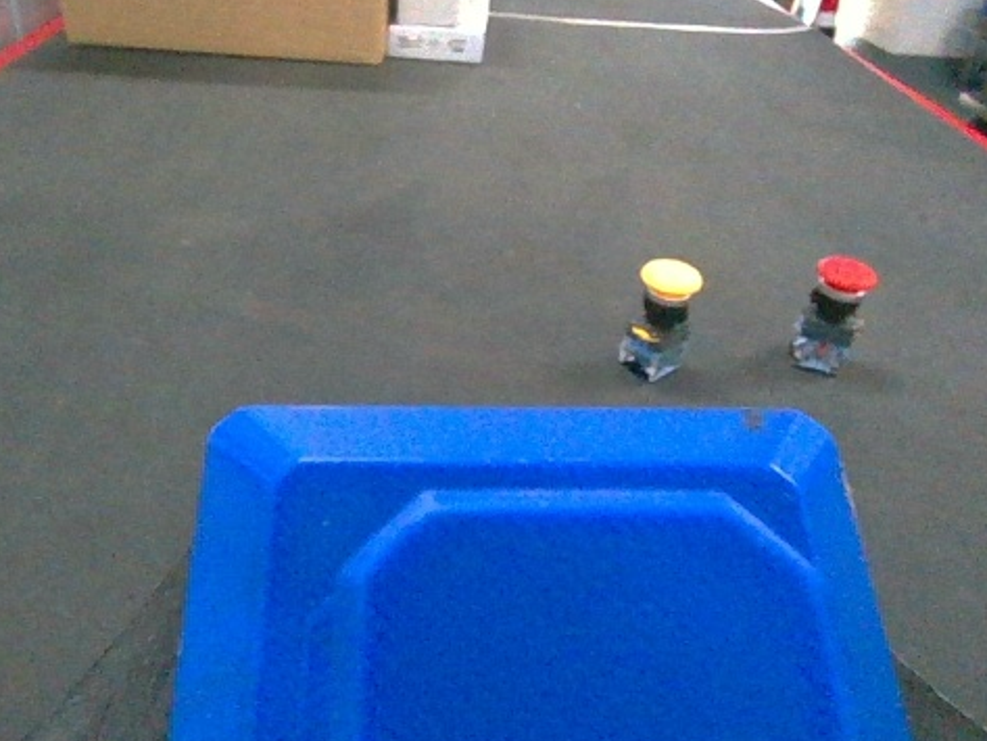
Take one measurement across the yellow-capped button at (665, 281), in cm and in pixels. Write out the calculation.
Physical size ~ 3.8 cm
Opposite edges: (643, 281), (702, 281)
Apparent size = 702 - 643 = 59 px
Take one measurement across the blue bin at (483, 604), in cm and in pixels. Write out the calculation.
Physical size ~ 5.4 cm
Opposite edges: (188, 604), (875, 604)
Apparent size = 875 - 188 = 687 px
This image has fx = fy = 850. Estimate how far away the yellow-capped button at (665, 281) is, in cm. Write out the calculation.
Depth = focal length * physical size / apparent size = 850 * 3.8 / 59 = 54.7 cm
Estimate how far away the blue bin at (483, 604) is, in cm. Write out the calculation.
Depth = focal length * physical size / apparent size = 850 * 5.4 / 687 = 6.7 cm
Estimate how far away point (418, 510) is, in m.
0.063
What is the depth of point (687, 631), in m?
0.063
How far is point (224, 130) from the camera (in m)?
0.966
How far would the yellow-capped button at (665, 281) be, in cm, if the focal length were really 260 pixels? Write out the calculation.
Depth = focal length * physical size / apparent size = 260 * 3.8 / 59 = 16.7 cm
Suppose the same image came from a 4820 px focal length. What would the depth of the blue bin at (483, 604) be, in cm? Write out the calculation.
Depth = focal length * physical size / apparent size = 4820 * 5.4 / 687 = 37.9 cm
